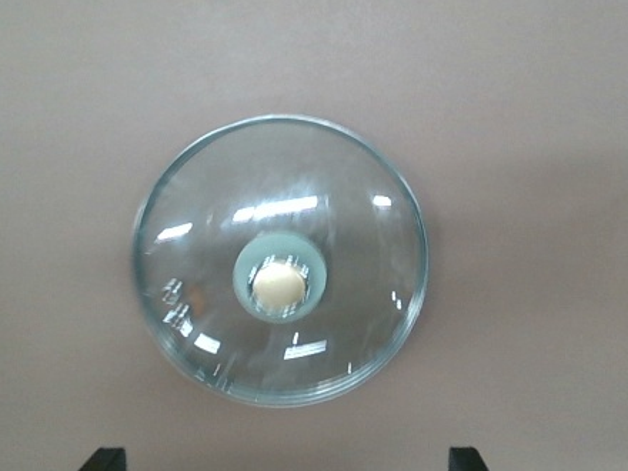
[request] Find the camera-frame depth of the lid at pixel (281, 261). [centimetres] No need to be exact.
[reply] 43 centimetres.
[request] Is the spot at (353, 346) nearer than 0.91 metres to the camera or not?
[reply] Yep.
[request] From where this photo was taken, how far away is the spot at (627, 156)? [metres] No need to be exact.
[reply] 0.45 metres.
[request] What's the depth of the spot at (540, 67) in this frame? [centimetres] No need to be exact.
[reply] 43 centimetres.
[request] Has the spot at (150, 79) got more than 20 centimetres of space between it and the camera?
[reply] Yep.
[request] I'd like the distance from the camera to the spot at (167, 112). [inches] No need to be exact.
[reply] 17 inches.
